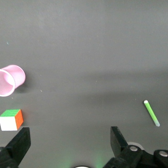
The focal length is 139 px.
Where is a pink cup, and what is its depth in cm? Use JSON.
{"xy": [4, 80], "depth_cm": 51.5}
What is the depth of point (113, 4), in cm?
44.9
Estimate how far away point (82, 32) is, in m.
0.47
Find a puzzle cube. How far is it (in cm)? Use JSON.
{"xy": [10, 119], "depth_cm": 51.8}
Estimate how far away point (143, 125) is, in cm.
58.4
